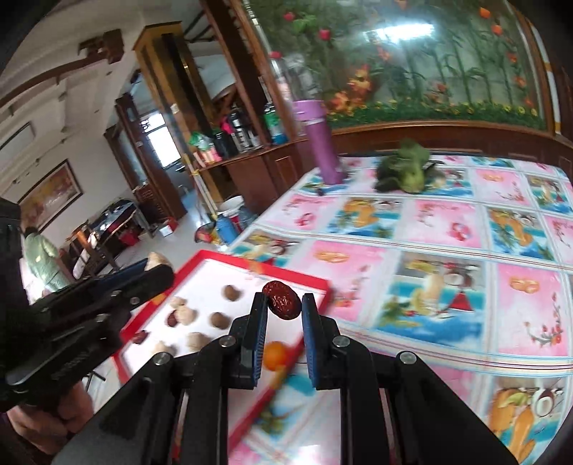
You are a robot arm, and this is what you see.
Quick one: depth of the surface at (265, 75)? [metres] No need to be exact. Estimated at 1.17 m.
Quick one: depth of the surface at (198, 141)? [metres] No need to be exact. Estimated at 1.71 m.
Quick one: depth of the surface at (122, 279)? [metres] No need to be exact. Estimated at 0.13 m.
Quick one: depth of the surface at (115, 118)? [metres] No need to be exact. Estimated at 2.81 m.
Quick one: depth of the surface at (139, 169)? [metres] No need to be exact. Estimated at 3.40 m.
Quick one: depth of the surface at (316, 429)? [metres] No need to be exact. Estimated at 0.14 m.
